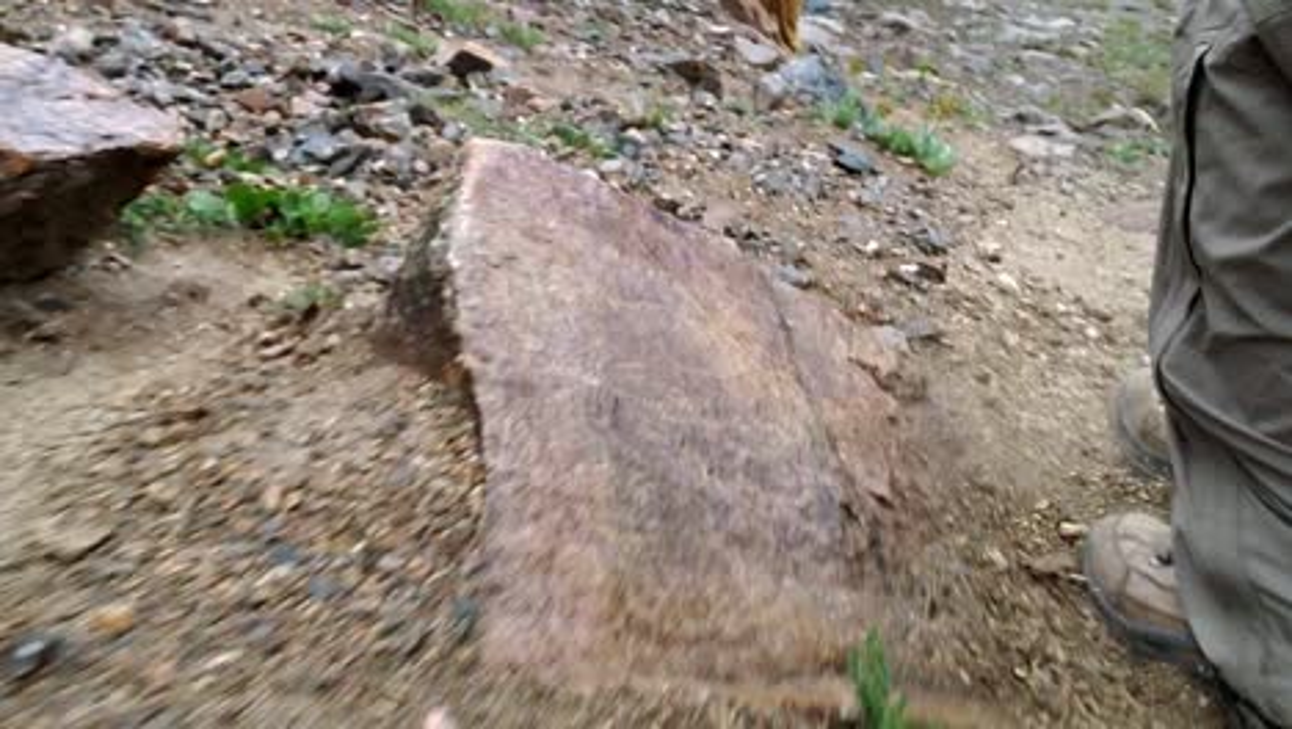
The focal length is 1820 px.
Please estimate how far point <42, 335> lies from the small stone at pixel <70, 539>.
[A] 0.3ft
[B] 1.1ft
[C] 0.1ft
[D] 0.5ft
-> [B] 1.1ft
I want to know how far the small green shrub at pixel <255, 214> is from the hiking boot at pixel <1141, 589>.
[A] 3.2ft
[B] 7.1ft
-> [A] 3.2ft
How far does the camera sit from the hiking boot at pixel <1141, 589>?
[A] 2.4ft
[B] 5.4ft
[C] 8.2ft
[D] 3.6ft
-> [B] 5.4ft
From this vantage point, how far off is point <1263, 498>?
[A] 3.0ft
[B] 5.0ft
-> [B] 5.0ft
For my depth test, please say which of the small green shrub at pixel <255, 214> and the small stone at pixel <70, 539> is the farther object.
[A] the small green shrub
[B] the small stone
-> [A] the small green shrub
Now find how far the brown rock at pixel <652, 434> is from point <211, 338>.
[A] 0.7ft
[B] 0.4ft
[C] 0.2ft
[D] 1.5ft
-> [D] 1.5ft
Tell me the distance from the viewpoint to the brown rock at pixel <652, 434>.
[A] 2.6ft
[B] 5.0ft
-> [B] 5.0ft
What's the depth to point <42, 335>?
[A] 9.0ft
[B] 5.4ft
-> [B] 5.4ft
